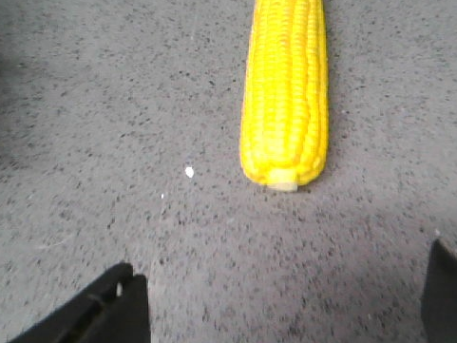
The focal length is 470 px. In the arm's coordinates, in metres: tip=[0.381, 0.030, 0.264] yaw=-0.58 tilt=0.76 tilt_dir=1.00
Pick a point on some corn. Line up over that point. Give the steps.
Corn: pixel (284, 112)
Spot straight below the gripper: (291, 332)
Offset right in the image ≈ 0.001 m
Offset up in the image ≈ 0.108 m
Image right, in the arm's axes = (cos(yaw), sin(yaw)) = (cos(-0.58), sin(-0.58)) = (0.836, -0.548)
Image up, in the arm's axes = (-sin(yaw), cos(yaw)) = (0.548, 0.836)
Move = offset right * image right + offset up * image up = 0.001 * (0.836, -0.548) + 0.108 * (0.548, 0.836) = (0.060, 0.090) m
Target = tip + move = (0.381, 0.030) + (0.060, 0.090) = (0.441, 0.120) m
Length of the move = sqrt(0.060^2 + 0.090^2) = 0.108 m
Lined up to begin with (within 0.02 m)? 0.108 >= 0.02, so no
